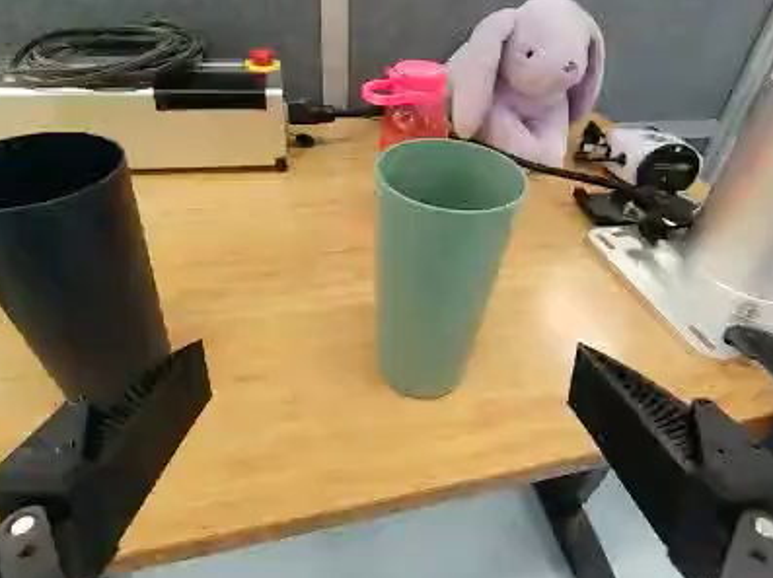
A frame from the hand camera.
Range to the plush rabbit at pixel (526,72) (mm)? 556 mm
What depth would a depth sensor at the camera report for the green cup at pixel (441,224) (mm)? 232 mm
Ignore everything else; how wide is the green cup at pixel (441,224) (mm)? 68 mm
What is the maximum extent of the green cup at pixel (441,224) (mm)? 168 mm
